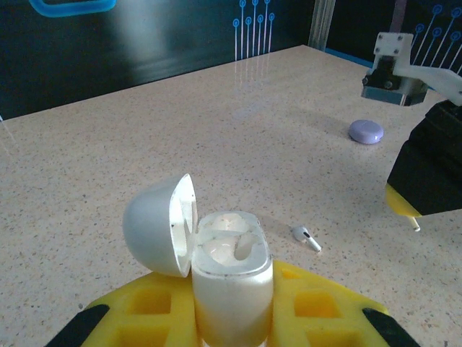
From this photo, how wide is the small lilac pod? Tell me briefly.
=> Something like 2.0 inches.
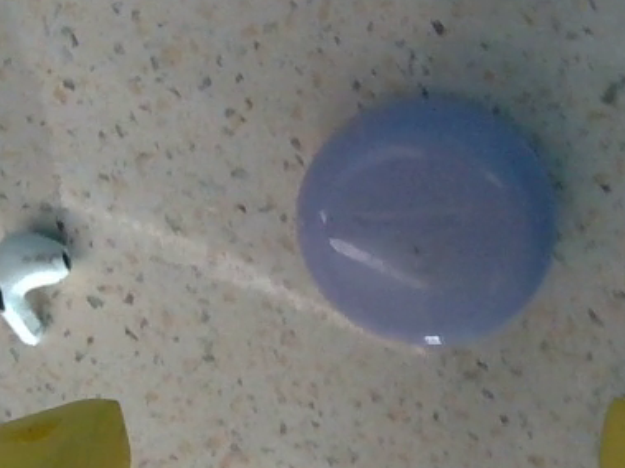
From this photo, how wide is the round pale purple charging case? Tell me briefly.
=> Something like 2.0 inches.
